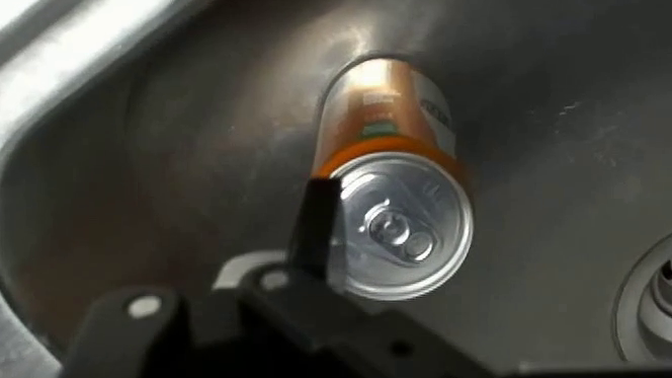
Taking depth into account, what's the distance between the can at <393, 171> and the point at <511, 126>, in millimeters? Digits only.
120
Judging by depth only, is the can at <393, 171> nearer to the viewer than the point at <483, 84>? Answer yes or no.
yes
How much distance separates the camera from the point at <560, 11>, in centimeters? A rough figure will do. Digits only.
31
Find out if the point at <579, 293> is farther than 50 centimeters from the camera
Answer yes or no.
no
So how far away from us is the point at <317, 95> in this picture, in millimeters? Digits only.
329
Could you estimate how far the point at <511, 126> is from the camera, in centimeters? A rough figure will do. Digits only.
34
